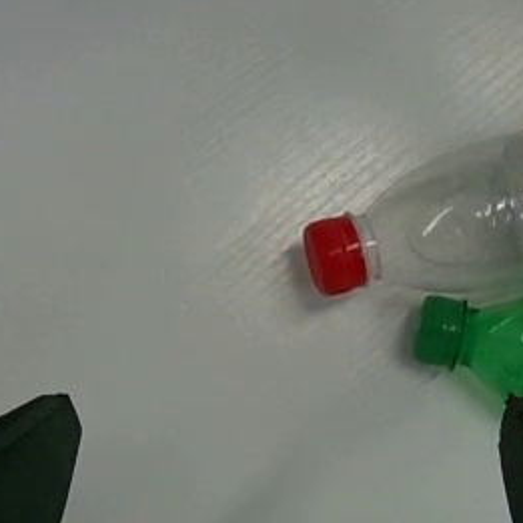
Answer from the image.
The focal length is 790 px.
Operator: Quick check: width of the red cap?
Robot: ~2 cm
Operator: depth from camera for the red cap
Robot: ~31 cm
